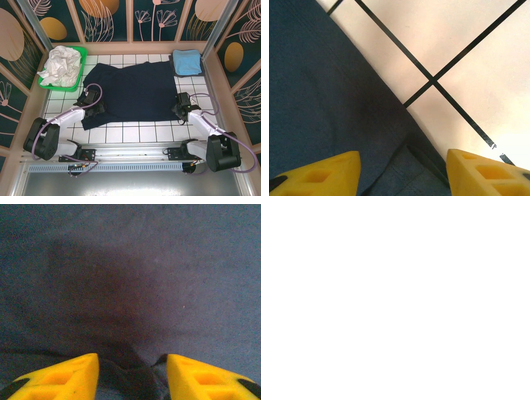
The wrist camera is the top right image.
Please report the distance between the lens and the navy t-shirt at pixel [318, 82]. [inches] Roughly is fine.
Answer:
about 5 in
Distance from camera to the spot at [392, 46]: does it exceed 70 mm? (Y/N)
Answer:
Y
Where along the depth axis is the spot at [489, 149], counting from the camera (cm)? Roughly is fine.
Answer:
about 11 cm
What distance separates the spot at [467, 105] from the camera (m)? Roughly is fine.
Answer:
about 0.12 m
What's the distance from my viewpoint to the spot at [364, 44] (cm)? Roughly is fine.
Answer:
about 13 cm
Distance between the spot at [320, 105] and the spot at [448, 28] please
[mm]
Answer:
about 118 mm
